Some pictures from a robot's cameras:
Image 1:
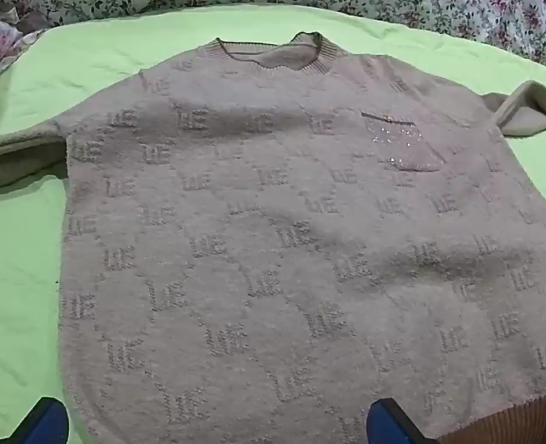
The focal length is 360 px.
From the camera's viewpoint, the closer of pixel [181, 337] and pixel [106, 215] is pixel [181, 337].
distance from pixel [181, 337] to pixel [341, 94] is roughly 34.9 cm
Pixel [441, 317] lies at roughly 23.3 cm from the camera.
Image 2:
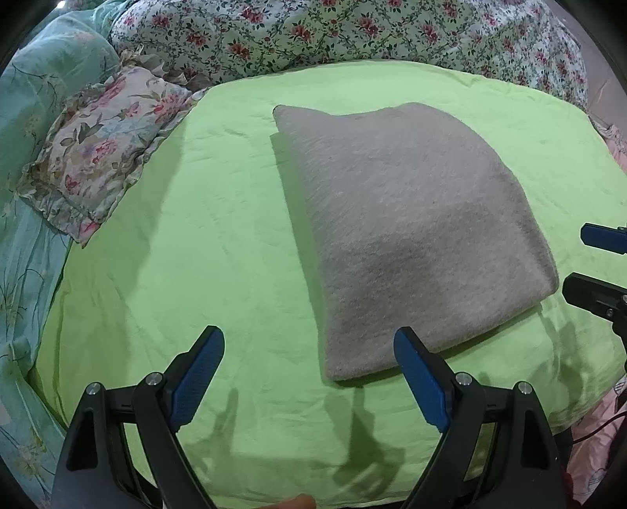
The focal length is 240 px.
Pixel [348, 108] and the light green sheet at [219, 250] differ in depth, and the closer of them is the light green sheet at [219, 250].
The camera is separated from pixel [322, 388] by 16.6 cm.
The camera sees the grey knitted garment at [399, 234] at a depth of 15.7 cm.
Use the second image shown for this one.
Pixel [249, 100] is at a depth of 37.2 cm.
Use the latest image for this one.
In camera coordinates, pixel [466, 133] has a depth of 20.6 cm.
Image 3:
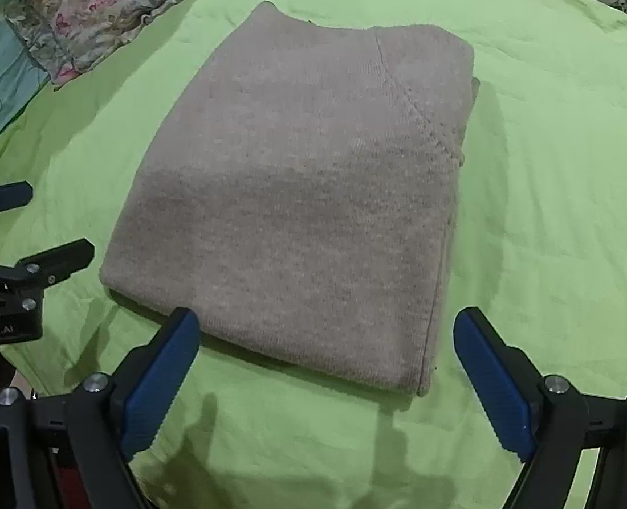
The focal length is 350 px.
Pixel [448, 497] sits 14.7 cm from the camera.
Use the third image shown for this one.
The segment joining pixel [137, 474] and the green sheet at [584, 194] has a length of 38.1 cm.
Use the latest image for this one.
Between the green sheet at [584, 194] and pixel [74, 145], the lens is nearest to the green sheet at [584, 194].
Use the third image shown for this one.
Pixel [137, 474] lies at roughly 18.6 cm from the camera.
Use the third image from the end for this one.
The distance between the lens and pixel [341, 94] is 42.3 cm.
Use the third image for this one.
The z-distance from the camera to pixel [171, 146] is 21.9 cm.
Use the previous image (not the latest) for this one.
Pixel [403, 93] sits 32.9 cm from the camera.
